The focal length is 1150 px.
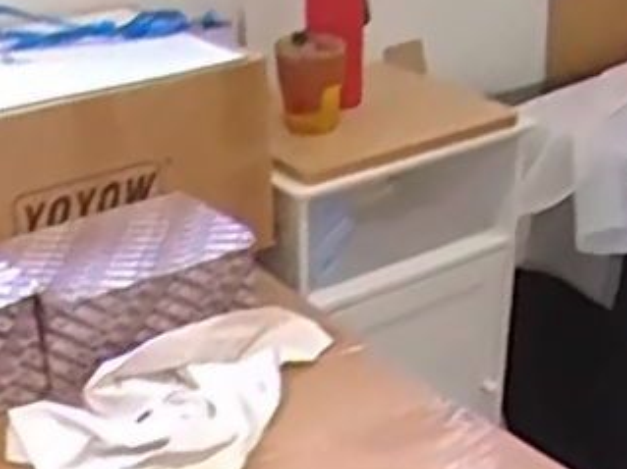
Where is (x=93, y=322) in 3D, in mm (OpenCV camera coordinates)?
(-217, 87, 1122)

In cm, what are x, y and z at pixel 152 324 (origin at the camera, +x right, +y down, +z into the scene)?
(-16.4, 9.2, 116.2)

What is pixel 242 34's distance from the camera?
66.72 inches

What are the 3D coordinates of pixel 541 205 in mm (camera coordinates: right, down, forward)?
(384, -49, 1953)

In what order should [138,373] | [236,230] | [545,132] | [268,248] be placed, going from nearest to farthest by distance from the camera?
[138,373], [236,230], [268,248], [545,132]

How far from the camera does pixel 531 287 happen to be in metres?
2.08

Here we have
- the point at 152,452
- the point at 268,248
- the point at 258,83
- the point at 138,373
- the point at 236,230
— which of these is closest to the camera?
the point at 152,452

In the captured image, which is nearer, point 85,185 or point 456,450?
point 456,450

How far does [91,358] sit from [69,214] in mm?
188

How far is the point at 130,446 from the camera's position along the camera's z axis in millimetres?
979

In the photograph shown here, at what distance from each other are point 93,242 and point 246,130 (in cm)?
29.6

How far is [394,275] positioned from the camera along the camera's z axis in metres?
1.76

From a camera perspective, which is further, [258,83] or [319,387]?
[258,83]

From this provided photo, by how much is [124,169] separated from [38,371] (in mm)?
286

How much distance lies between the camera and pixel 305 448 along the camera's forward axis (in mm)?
1091

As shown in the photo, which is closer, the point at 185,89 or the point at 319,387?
the point at 319,387

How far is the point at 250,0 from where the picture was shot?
1.70 m

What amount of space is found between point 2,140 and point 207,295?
0.31 m

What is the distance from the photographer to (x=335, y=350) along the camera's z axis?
120.4 centimetres

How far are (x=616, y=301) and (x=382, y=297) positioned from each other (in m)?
0.47

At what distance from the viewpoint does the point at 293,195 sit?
1.46m

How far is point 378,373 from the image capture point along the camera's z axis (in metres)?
1.17

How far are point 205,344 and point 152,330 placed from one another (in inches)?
3.21
